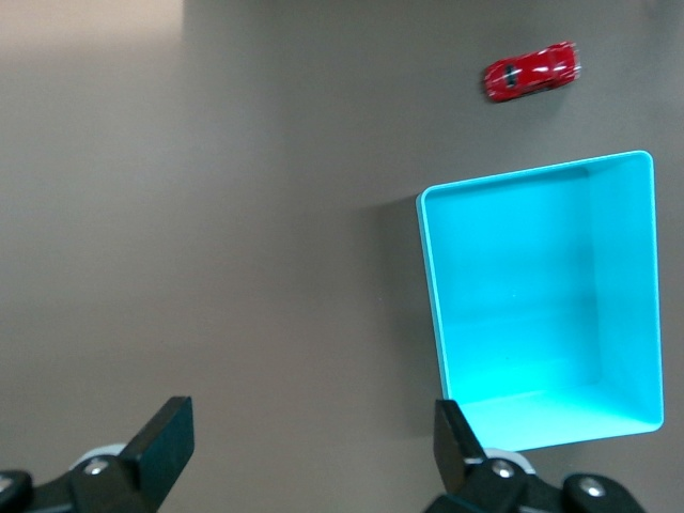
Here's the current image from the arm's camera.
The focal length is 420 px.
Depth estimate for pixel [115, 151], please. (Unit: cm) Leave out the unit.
52.6
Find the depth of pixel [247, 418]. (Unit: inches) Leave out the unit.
23.2
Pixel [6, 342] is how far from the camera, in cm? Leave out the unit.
57.4
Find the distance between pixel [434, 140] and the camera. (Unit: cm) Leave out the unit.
52.0
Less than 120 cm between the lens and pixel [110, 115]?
Yep.
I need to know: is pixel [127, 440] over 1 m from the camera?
Nope.
